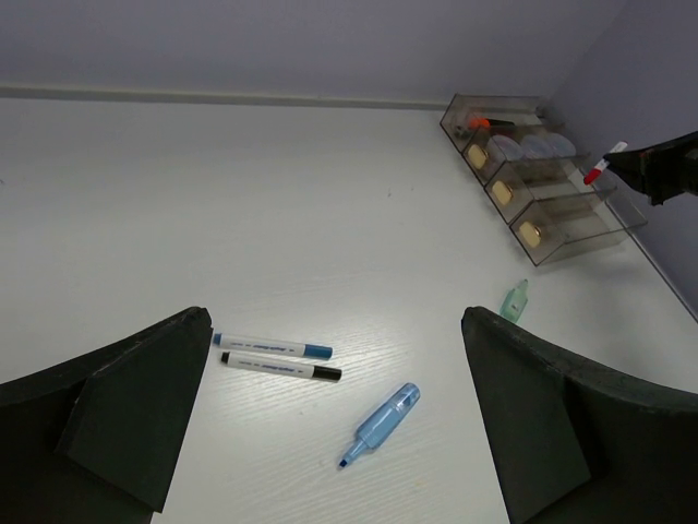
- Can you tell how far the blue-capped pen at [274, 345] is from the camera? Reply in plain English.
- The camera is 0.439m from the blue-capped pen at [274, 345].
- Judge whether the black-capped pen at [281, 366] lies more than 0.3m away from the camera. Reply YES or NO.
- YES.
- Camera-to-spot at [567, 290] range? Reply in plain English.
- 0.631m from the camera.
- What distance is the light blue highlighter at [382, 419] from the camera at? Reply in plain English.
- It's 0.422m away.
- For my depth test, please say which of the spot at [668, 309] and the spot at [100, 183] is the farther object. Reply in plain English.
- That's the spot at [668, 309].
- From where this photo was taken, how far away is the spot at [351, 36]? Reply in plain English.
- Roughly 0.647m.
